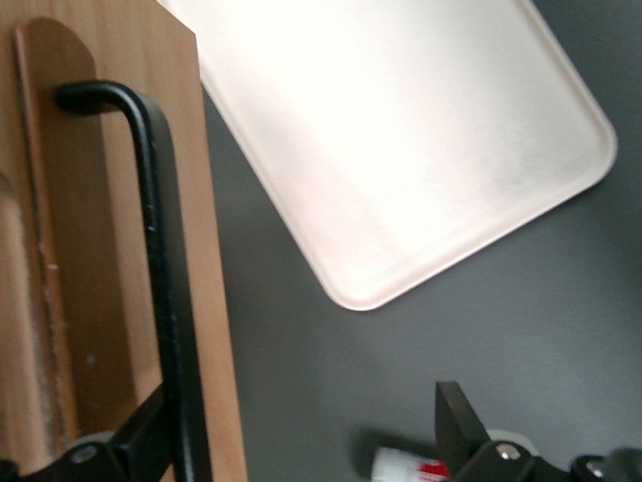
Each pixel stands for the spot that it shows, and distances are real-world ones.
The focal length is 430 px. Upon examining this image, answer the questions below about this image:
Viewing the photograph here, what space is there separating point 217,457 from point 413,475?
0.779ft

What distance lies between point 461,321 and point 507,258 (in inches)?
2.72

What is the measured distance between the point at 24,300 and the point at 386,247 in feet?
0.974

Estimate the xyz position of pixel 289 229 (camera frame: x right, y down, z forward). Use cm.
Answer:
(-3.0, -1.0, 40.8)

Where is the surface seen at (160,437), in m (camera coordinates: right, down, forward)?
(-0.046, 0.056, 0.121)

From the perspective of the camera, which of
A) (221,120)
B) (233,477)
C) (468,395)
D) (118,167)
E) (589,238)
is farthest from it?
(221,120)

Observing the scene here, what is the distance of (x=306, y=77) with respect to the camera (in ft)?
1.274

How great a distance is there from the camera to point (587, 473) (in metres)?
0.085

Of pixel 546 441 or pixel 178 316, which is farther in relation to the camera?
pixel 546 441

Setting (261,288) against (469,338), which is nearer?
(469,338)

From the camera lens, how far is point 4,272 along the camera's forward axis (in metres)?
0.128

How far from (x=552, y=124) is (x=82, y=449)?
38.2 cm

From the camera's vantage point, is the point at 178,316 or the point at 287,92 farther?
the point at 287,92

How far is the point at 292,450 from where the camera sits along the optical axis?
0.423 m

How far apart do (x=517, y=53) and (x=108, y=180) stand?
1.105 feet

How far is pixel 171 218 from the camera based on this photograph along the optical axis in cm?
13.2

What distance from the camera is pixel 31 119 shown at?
131 millimetres

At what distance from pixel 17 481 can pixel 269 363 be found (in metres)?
0.336

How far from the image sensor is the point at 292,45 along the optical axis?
0.388 metres

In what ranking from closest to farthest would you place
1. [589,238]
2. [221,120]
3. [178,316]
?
1. [178,316]
2. [589,238]
3. [221,120]

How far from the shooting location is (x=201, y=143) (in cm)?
22.7

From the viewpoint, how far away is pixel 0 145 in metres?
0.124

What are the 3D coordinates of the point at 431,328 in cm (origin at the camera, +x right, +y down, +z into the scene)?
(10.1, 8.0, 38.5)
